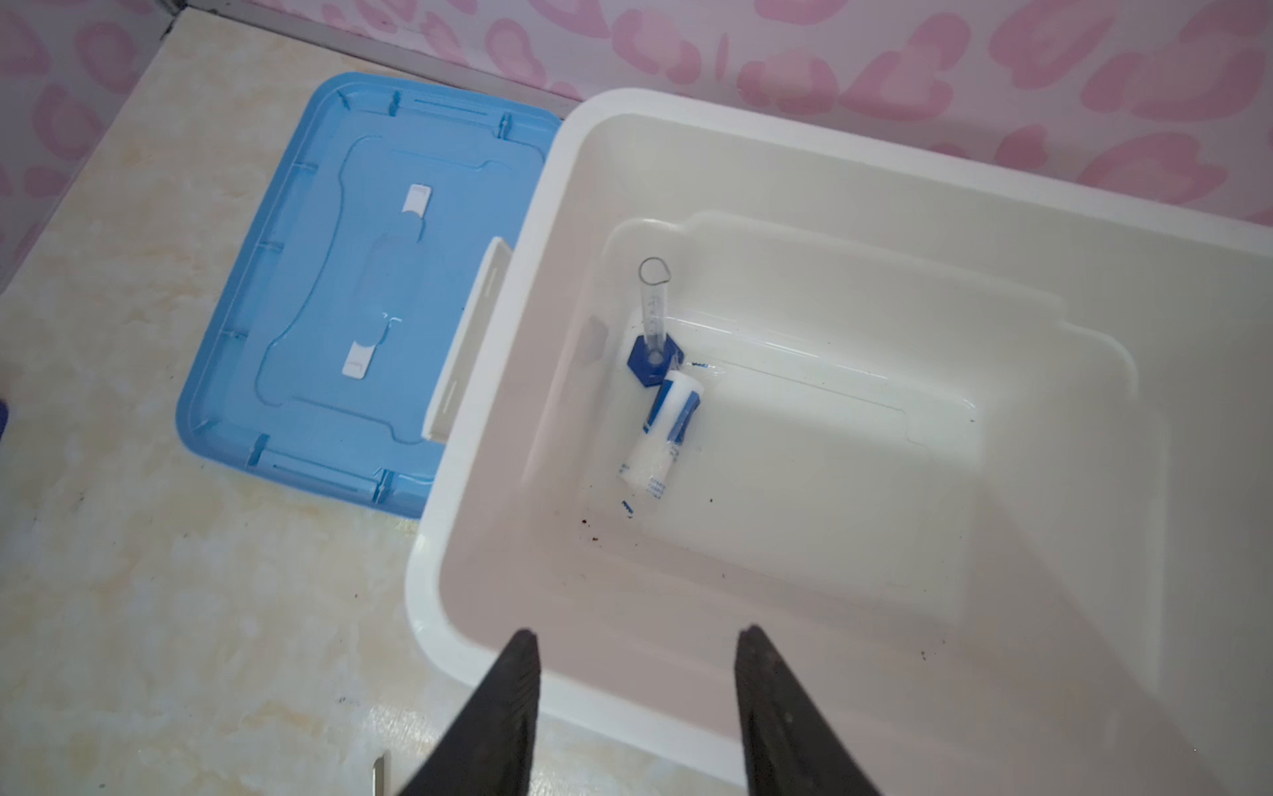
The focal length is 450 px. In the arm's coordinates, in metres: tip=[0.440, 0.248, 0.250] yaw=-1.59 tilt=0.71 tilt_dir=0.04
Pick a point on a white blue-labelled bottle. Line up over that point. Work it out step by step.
White blue-labelled bottle: pixel (665, 426)
Where the gripper would land: (643, 556)
Offset right in the image ≈ 0.016 m
Offset up in the image ≈ 0.082 m
Image right, in the arm's axes = (cos(yaw), sin(yaw)) = (cos(-1.59), sin(-1.59)) = (-0.019, -1.000)
Image up, in the arm's axes = (-sin(yaw), cos(yaw)) = (1.000, -0.019)
Move = offset right × image right + offset up × image up = 0.016 × (-0.019, -1.000) + 0.082 × (1.000, -0.019) = (0.082, -0.018) m
Target = tip + move = (0.440, 0.248) + (0.082, -0.018) = (0.522, 0.230) m
Distance to move = √(0.082² + (-0.018)²) = 0.084 m
Lined up to begin with (within 0.02 m)? 0.084 ≥ 0.02, so no
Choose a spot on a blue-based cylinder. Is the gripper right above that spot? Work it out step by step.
Blue-based cylinder: pixel (650, 324)
Where the gripper would land: (643, 556)
Offset right in the image ≈ 0.007 m
Offset up in the image ≈ 0.145 m
Image right, in the arm's axes = (cos(yaw), sin(yaw)) = (cos(-1.59), sin(-1.59)) = (-0.019, -1.000)
Image up, in the arm's axes = (-sin(yaw), cos(yaw)) = (1.000, -0.019)
Move = offset right × image right + offset up × image up = 0.007 × (-0.019, -1.000) + 0.145 × (1.000, -0.019) = (0.145, -0.010) m
Target = tip + move = (0.440, 0.248) + (0.145, -0.010) = (0.585, 0.238) m
Distance to move = √(0.145² + (-0.010)²) = 0.145 m
Lined up (within 0.02 m)? 0.145 ≥ 0.02, so no
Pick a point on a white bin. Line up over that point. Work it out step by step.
White bin: pixel (896, 199)
Where the gripper would land: (643, 556)
Offset right in the image ≈ 0.118 m
Offset up in the image ≈ 0.155 m
Image right, in the arm's axes = (cos(yaw), sin(yaw)) = (cos(-1.59), sin(-1.59)) = (-0.019, -1.000)
Image up, in the arm's axes = (-sin(yaw), cos(yaw)) = (1.000, -0.019)
Move = offset right × image right + offset up × image up = 0.118 × (-0.019, -1.000) + 0.155 × (1.000, -0.019) = (0.153, -0.121) m
Target = tip + move = (0.440, 0.248) + (0.153, -0.121) = (0.593, 0.127) m
Distance to move = √(0.153² + (-0.121)²) = 0.195 m
Lined up to begin with (within 0.02 m)? 0.195 ≥ 0.02, so no
